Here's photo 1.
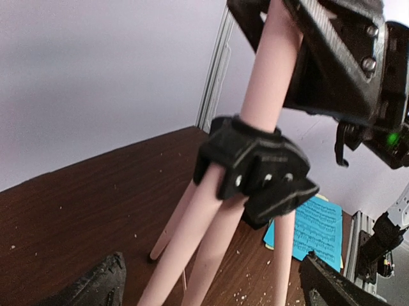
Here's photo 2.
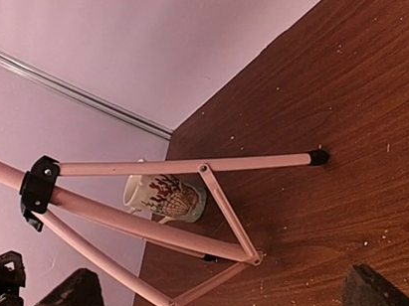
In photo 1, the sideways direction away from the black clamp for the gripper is left.
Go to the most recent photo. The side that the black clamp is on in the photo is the left.
